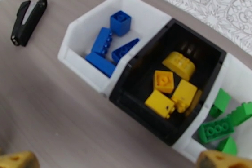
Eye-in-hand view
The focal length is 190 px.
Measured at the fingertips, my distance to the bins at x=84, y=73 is 22.4cm.
